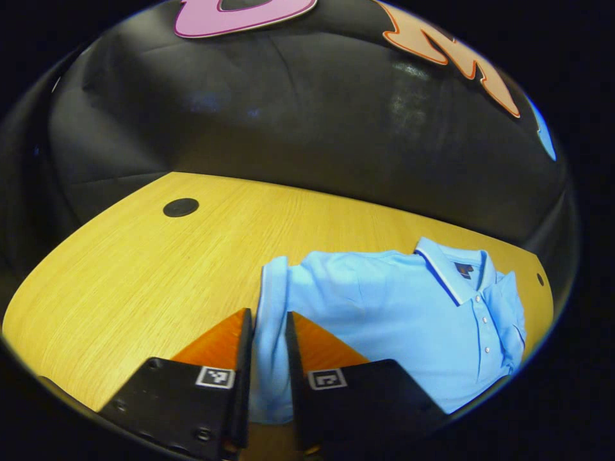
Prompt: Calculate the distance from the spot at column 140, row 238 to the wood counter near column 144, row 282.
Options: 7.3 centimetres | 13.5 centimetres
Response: 7.3 centimetres

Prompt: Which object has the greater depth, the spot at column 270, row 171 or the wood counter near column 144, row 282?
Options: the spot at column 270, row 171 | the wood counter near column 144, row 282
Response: the spot at column 270, row 171

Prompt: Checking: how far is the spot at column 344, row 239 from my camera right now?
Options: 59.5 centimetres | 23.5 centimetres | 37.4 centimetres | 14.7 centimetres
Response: 23.5 centimetres

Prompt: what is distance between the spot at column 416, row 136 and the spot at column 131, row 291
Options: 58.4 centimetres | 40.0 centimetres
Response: 40.0 centimetres

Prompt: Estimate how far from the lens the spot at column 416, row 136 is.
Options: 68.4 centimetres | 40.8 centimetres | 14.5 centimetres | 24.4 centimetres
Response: 24.4 centimetres

